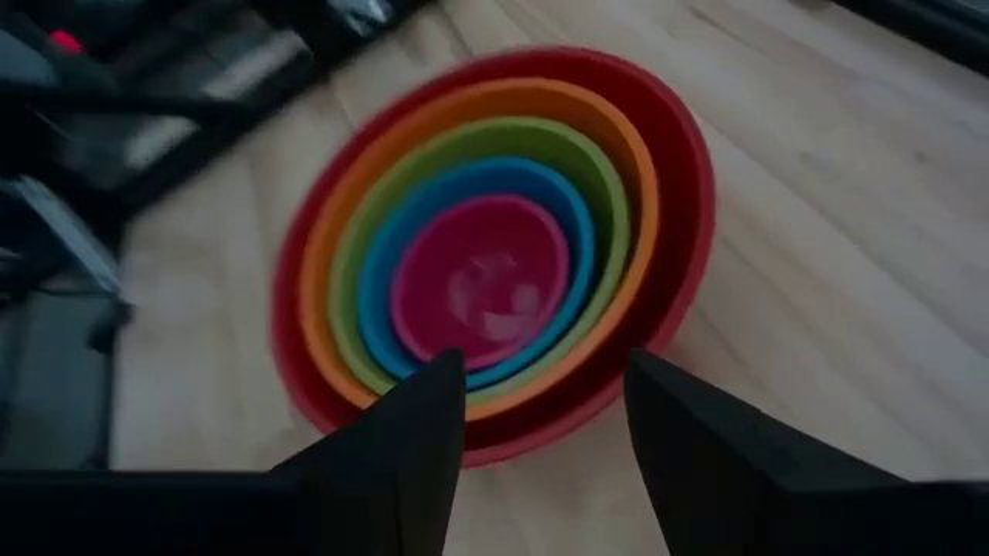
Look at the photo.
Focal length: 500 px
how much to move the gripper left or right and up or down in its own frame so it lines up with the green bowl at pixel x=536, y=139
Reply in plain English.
Shift 0.5in right and 1.1in up.
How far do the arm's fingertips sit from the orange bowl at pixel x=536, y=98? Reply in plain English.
Around 9.6in, I'd say.
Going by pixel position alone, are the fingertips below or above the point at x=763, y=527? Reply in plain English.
In the image, the fingertips are above the point at x=763, y=527.
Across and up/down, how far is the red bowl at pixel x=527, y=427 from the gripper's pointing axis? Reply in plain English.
It's 0.1in right and 3.0in down.
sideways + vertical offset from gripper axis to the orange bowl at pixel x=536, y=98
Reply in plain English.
Shift 0.5in right and 2.1in up.
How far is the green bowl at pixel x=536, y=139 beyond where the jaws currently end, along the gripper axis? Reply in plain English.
Roughly 9.0in.
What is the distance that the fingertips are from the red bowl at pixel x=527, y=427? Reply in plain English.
Something like 4.4in.
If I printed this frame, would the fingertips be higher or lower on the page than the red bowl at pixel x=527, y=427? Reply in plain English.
The fingertips are higher in the frame.
